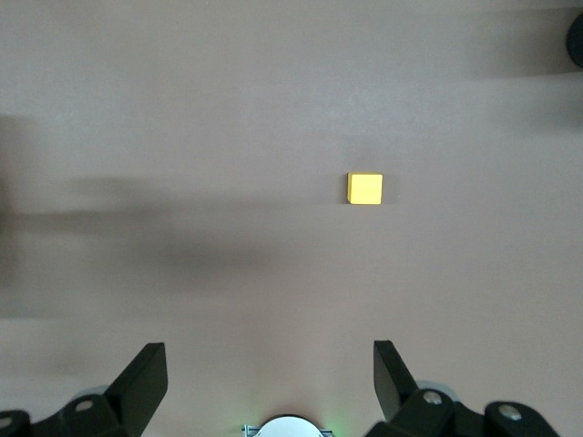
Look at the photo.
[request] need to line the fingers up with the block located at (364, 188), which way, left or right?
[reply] right
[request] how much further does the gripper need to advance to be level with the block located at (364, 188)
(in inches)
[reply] 16.6
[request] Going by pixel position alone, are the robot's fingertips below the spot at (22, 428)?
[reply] no
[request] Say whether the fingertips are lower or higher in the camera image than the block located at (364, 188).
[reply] lower
